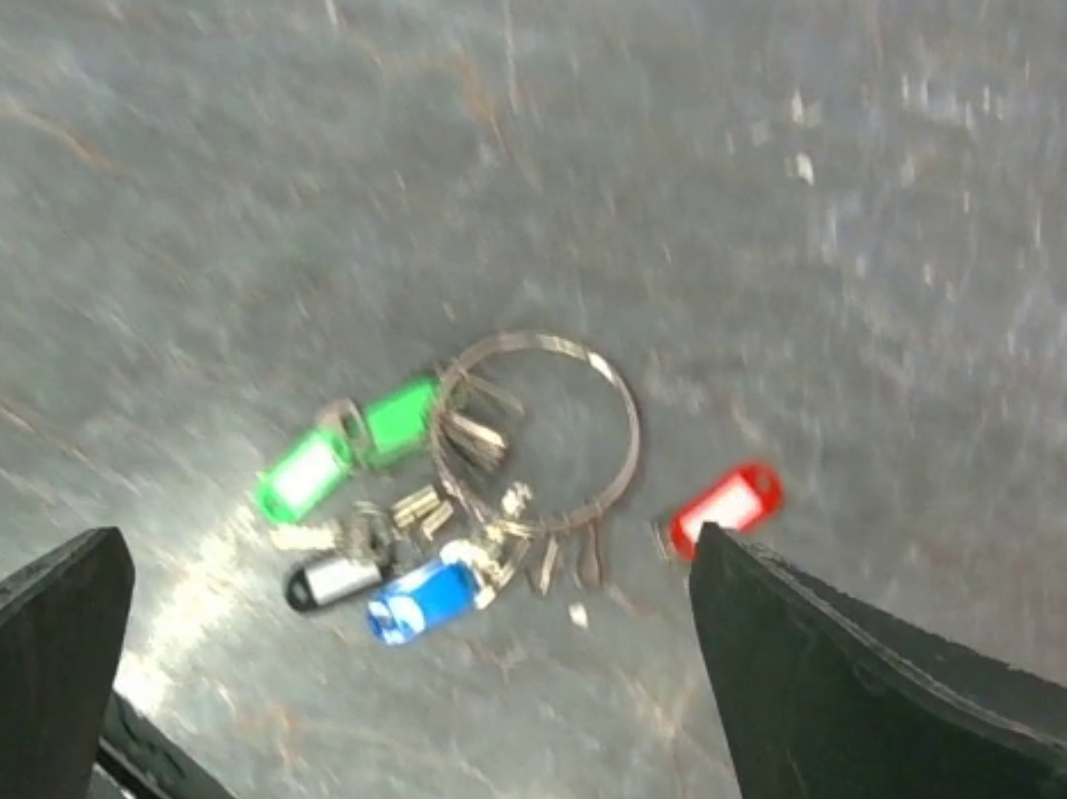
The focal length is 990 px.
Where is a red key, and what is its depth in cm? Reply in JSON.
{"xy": [738, 495], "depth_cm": 38.9}
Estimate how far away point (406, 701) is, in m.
0.41
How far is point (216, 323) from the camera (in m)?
0.43
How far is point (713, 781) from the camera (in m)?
0.38
